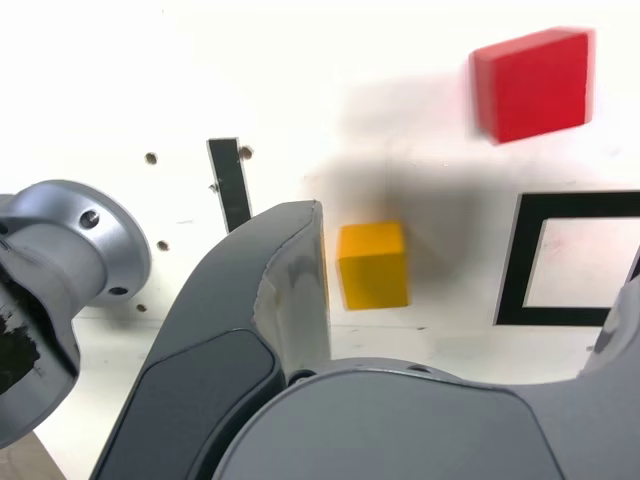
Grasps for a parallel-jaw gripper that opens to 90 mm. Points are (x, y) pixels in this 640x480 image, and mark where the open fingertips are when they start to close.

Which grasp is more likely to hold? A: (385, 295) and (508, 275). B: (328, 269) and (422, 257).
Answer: B

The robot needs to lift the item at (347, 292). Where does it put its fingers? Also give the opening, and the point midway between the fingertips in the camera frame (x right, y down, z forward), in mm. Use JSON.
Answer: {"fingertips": [[326, 260], [421, 250]], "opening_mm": 62, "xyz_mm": [37, 10, 258]}

